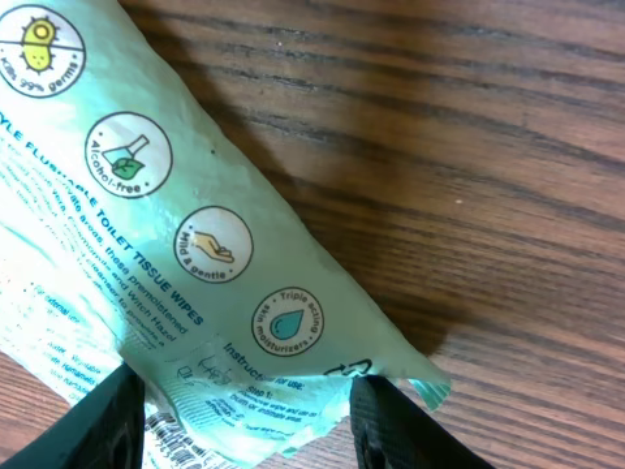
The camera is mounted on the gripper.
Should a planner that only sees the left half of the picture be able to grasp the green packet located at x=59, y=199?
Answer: yes
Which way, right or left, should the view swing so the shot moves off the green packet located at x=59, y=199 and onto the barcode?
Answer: right
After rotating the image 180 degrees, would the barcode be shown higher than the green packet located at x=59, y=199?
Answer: yes
